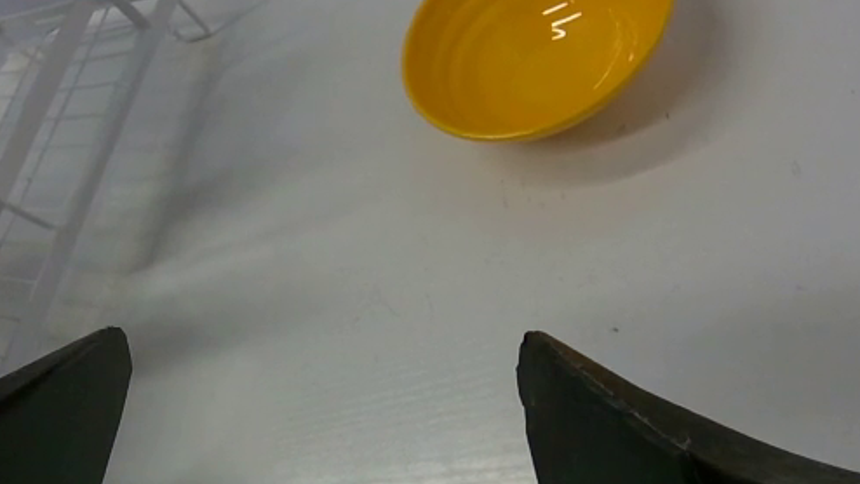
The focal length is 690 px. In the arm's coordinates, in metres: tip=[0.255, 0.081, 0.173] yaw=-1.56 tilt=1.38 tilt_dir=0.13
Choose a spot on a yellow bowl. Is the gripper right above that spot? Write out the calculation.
Yellow bowl: at (538, 23)
Going straight down, the gripper lands at: (556, 472)
Gap right in the picture ≈ 0.026 m (measured parallel to the ground, though from here the point appears left of the landing spot)
Gap up in the picture ≈ 0.221 m
Picture right, in the arm's axes = (cos(yaw), sin(yaw)) = (cos(-1.56), sin(-1.56)) = (0.011, -1.000)
Picture up, in the arm's axes = (-sin(yaw), cos(yaw)) = (1.000, 0.011)
Move = gap right · picture right + gap up · picture up = 0.026 · (0.011, -1.000) + 0.221 · (1.000, 0.011) = (0.221, -0.024) m
Goal = tip + move = (0.255, 0.081) + (0.221, -0.024) = (0.476, 0.057) m
Distance to move = √(0.221² + (-0.024)²) = 0.222 m
Lined up (within 0.02 m)? 0.222 ≥ 0.02, so no
